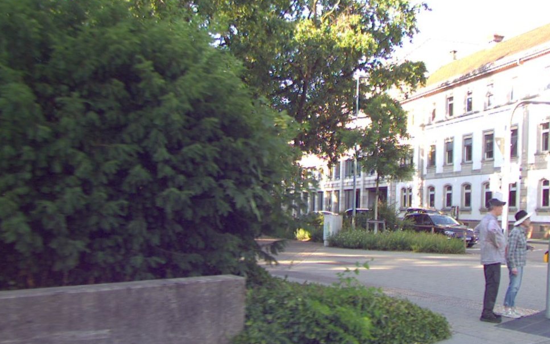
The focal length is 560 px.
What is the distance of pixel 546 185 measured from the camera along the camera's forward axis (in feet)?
126

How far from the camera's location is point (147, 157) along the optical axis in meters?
5.42

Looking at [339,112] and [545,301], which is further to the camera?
[339,112]

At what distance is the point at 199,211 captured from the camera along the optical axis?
18.2ft

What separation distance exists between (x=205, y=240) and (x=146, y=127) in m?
1.29

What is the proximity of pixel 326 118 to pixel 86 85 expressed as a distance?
30672mm

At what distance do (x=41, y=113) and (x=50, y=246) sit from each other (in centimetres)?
109

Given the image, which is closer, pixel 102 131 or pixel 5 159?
pixel 5 159

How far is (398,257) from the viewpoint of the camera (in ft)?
57.6

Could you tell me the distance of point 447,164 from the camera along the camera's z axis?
49.1m

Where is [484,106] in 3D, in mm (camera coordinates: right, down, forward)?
(16110, -4786, 44867)

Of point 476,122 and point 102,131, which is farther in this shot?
point 476,122

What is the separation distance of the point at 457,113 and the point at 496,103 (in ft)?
21.4

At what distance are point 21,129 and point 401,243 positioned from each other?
62.8 feet

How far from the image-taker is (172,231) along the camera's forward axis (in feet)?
19.3

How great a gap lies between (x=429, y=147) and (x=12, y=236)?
165ft

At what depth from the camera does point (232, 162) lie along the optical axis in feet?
19.7

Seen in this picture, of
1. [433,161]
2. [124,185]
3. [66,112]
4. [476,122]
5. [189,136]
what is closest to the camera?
[66,112]

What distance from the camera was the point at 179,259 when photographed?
564 cm

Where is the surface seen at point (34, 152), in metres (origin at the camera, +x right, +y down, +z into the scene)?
(-2.03, -0.15, 4.71)

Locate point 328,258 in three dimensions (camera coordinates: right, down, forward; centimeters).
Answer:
(156, 246, 1658)

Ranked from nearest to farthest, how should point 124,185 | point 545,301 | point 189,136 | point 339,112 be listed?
point 124,185, point 189,136, point 545,301, point 339,112

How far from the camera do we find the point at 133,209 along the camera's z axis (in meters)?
5.35
